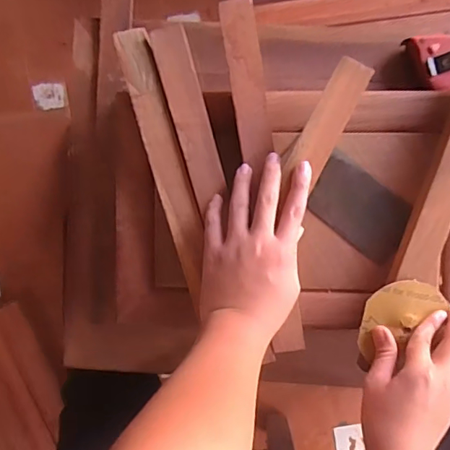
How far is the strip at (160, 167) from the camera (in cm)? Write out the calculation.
Edge pixels: (117, 31), (198, 312)
Real size ≈ 28.3 cm
Size in pixels = √((198 - 117)² + (312 - 31)²) = 292 px
Focal length ≈ 500 px
Depth = focal length · real size / size in pixels = 500 · 28.3 / 292 = 48.5 cm
